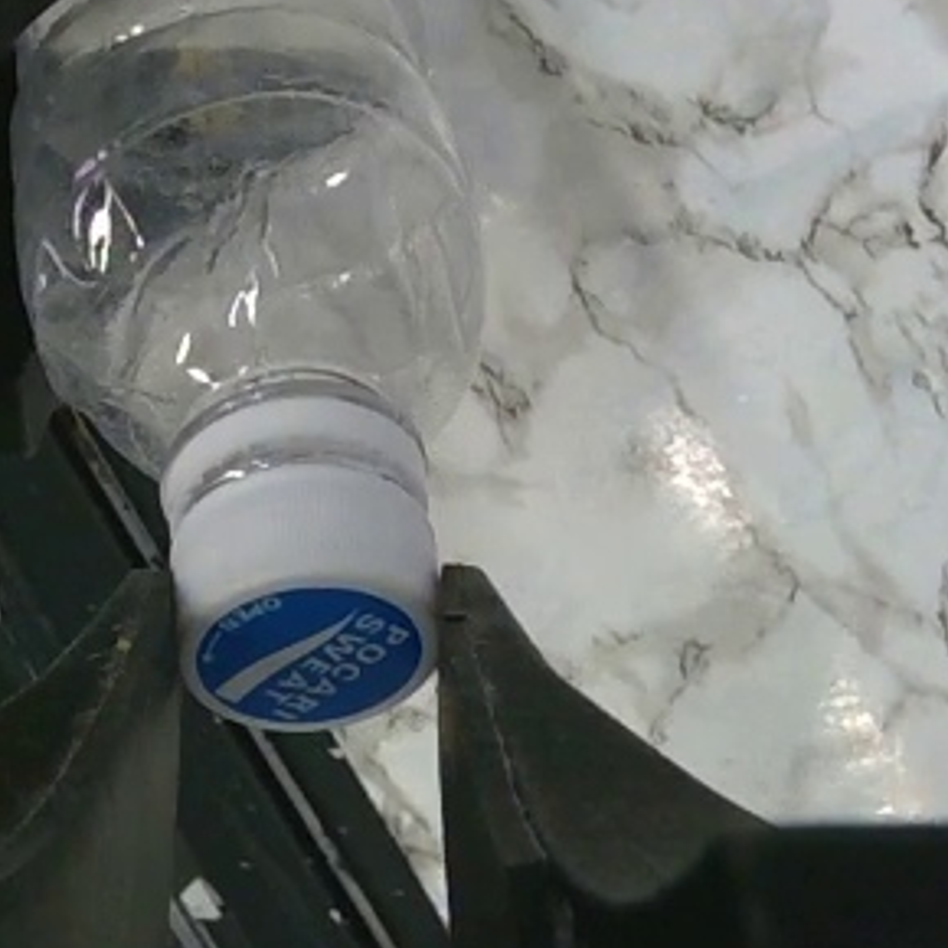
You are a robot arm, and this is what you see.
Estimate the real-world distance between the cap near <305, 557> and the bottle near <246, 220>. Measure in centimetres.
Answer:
About 5.6 cm apart.
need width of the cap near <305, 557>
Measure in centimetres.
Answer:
I'd say 2.8 cm.
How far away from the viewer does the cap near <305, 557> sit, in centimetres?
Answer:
Maybe 13.2 cm.
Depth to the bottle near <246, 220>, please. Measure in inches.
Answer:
About 6.6 in from the camera.
